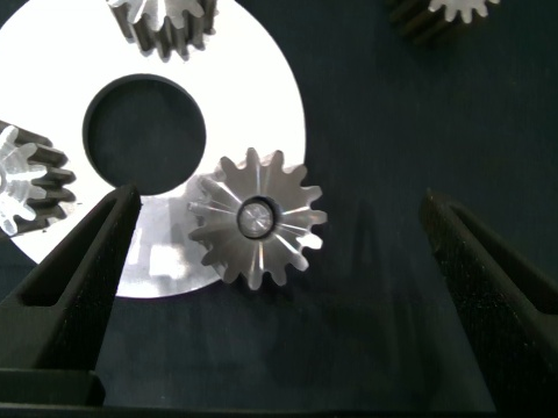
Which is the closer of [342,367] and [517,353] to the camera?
[517,353]

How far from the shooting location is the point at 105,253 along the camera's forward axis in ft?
0.30

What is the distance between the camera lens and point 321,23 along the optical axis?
0.595ft

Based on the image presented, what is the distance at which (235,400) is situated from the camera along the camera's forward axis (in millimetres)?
178

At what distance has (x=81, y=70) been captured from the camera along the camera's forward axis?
0.486ft

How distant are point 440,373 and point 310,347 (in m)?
0.07

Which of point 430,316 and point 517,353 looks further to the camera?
point 430,316

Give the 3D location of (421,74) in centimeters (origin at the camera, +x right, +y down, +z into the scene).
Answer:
(7.1, -6.8, 19.6)

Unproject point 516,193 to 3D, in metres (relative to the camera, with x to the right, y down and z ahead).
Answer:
(0.127, -0.008, 0.213)

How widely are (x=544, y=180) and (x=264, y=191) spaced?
0.17 meters

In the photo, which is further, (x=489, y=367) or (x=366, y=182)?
(x=366, y=182)

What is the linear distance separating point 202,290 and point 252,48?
0.11 meters

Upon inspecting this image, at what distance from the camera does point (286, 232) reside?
133mm

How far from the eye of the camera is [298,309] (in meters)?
0.18

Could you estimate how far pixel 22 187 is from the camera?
0.12 meters

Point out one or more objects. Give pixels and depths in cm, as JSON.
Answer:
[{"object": "white disc", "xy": [260, 94], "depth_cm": 16.9}, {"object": "larger gear", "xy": [255, 217], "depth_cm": 13.4}]

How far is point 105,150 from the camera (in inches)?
6.20

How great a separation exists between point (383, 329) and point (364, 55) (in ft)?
0.45
